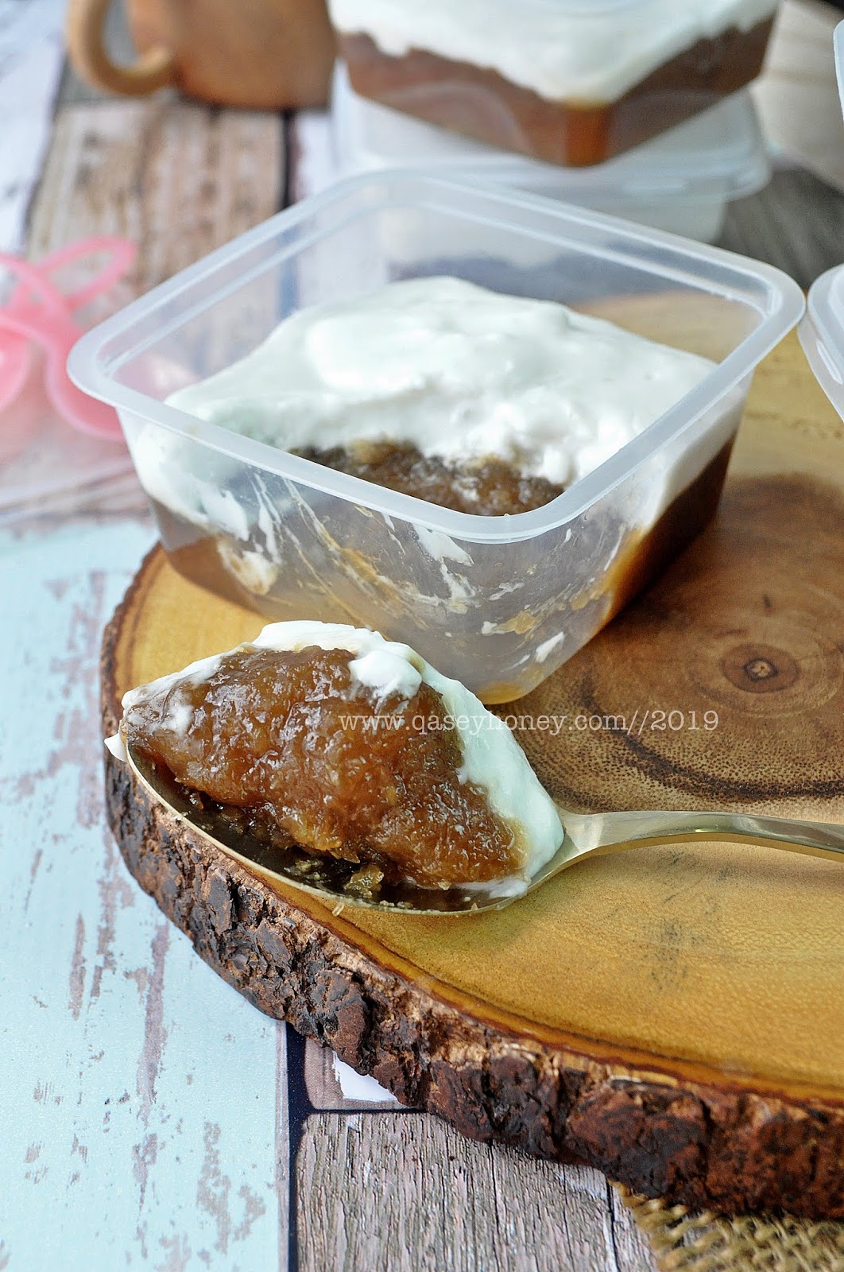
grip width for the square plastic container seen at (404, 538): 10.5 cm
estimated width of the brown palm sugar dessert seen at (346, 757): 3.3 cm
real length of the brown palm sugar dessert seen at (346, 757): 6.7 cm
width across the white coconut cream topping seen at (451, 381): 9.1 cm
closer to viewer the plastic container lid seen at (629, 177) vs the square plastic container seen at (404, 538): the square plastic container
